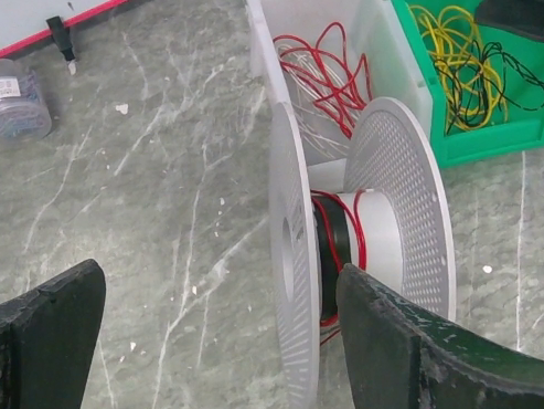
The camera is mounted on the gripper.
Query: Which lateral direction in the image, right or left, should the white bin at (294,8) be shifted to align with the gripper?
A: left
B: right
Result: A
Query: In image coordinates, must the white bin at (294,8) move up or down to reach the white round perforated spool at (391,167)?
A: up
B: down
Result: B
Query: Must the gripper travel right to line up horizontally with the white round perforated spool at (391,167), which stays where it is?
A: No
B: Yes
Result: B
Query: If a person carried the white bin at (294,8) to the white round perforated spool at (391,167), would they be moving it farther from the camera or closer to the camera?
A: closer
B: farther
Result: A
